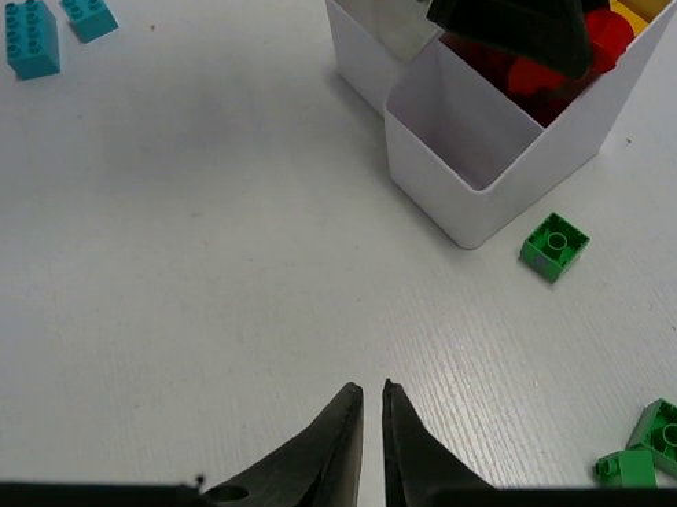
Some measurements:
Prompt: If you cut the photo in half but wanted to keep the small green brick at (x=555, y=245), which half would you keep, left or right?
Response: right

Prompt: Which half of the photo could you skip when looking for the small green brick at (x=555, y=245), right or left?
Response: left

